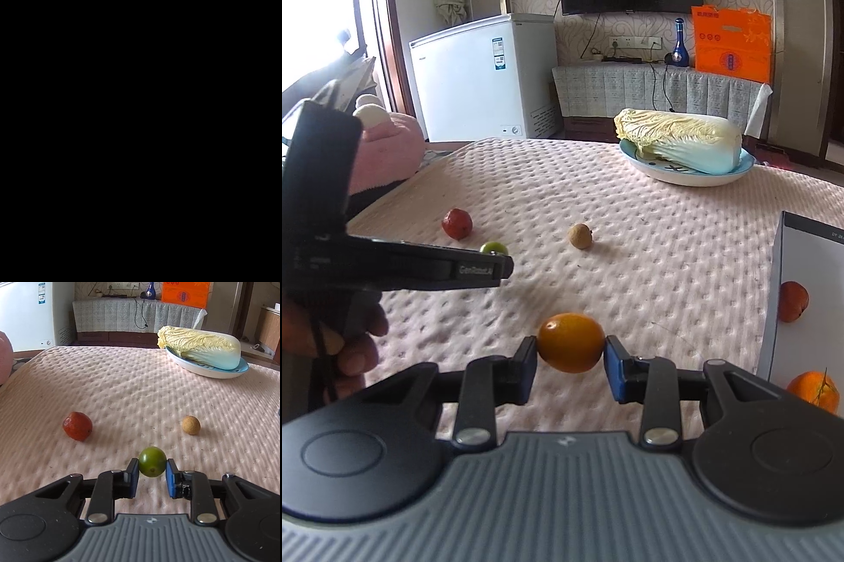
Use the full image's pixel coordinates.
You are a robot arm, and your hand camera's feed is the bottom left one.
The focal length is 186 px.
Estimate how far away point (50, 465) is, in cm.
17.4
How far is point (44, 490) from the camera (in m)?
0.07
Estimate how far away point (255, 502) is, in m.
0.06
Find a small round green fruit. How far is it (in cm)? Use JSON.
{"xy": [152, 464], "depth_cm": 14.2}
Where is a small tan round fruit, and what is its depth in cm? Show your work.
Location: (191, 425)
Edges: (181, 421), (200, 429)
Size in pixels = √((200 - 181)² + (429 - 421)²) = 21 px
Actual size ≈ 2.6 cm
Depth = focal length × actual size / size in pixels = 186 × 2.6 / 21 = 23.0 cm
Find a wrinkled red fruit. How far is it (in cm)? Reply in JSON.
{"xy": [77, 426], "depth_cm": 19.3}
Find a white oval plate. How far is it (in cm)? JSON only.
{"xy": [205, 372], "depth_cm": 34.1}
